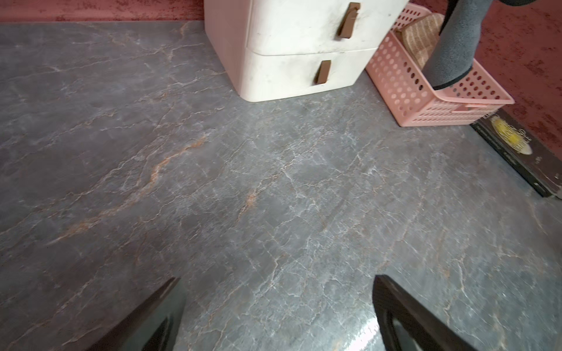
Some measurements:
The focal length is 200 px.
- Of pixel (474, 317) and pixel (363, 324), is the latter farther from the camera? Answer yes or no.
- no
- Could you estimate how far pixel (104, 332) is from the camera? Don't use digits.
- six inches
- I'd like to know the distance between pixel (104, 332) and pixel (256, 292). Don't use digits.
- five inches
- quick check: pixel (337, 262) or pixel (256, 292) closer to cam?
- pixel (256, 292)
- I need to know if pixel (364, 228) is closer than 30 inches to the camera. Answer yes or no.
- yes
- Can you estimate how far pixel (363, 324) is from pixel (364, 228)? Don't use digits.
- four inches
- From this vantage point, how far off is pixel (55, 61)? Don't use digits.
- ten inches
